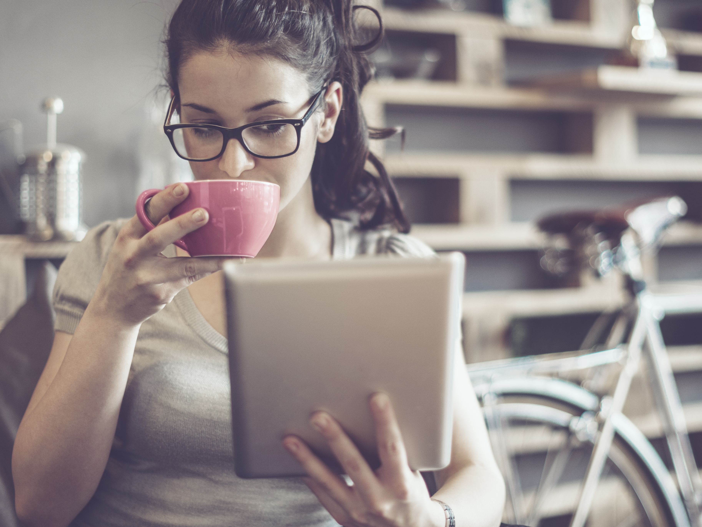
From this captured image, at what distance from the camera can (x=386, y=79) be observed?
79.8 inches

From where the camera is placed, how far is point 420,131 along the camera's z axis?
2181 millimetres

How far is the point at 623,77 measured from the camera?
2.08 meters

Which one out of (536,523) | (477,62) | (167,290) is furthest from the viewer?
(477,62)

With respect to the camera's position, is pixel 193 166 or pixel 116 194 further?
pixel 116 194

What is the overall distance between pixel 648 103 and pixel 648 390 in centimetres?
83

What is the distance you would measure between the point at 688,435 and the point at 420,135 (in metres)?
1.24

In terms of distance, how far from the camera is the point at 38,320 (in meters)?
1.44

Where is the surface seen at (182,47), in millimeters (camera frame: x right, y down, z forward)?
(-226, -290, 1085)

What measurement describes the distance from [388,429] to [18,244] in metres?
1.23

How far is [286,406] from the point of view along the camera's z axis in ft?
2.27

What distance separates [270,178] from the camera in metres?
1.03

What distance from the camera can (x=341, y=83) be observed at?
47.0 inches

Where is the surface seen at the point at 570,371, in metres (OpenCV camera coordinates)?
(0.58, 0.29, 2.11)

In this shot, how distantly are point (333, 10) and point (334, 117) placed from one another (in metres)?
0.16

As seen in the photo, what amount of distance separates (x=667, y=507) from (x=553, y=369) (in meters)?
0.45

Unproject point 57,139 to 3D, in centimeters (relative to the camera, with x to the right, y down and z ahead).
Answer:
(-66, -28, 183)

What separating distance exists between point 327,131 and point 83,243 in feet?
1.25

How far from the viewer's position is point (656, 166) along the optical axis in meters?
2.32

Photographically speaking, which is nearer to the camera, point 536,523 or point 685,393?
point 536,523

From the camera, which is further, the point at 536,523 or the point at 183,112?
the point at 536,523

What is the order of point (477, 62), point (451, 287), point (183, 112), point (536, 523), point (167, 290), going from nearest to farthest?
point (451, 287) → point (167, 290) → point (183, 112) → point (536, 523) → point (477, 62)

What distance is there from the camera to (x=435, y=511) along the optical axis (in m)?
0.78
